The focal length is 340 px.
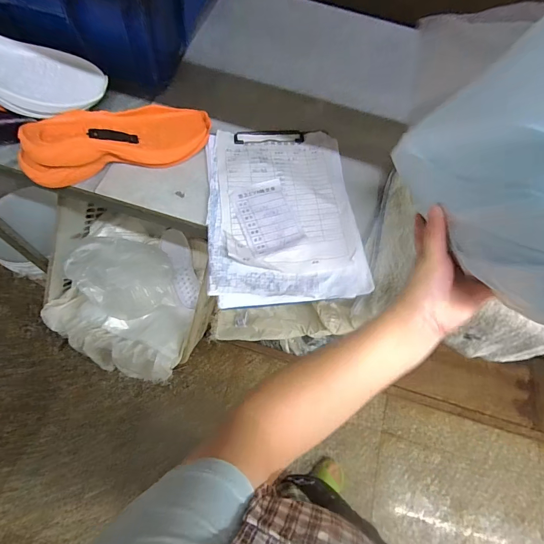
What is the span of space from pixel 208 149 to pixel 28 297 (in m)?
1.298

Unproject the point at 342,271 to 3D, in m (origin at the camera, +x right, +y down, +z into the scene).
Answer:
(0.098, -0.001, 0.475)

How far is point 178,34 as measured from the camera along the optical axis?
61.7cm

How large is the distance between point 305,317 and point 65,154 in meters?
0.995

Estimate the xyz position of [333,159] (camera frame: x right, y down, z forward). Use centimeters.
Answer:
(10.3, -18.9, 57.3)

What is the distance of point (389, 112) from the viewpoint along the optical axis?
61.4 centimetres

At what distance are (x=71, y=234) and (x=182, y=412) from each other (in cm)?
78.3

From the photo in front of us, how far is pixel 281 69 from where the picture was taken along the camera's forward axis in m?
0.662

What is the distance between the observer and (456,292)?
0.333 meters

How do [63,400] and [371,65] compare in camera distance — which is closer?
[371,65]

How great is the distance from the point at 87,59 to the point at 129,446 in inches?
51.59

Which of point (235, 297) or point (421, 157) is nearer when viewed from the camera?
point (421, 157)

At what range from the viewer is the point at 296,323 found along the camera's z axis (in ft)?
4.331

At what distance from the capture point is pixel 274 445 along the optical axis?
0.996ft

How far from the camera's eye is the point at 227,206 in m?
0.508

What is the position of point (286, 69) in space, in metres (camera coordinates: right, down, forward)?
(0.029, -0.392, 0.661)

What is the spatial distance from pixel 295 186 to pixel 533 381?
1.604 metres

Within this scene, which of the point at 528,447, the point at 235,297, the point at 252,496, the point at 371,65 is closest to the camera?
the point at 252,496

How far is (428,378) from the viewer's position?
1.415m

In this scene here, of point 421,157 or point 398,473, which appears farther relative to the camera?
point 398,473

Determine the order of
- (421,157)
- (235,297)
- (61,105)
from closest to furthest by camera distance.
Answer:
(421,157)
(235,297)
(61,105)

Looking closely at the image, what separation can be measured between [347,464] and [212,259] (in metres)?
1.145

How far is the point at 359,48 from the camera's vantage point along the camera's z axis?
0.629 meters
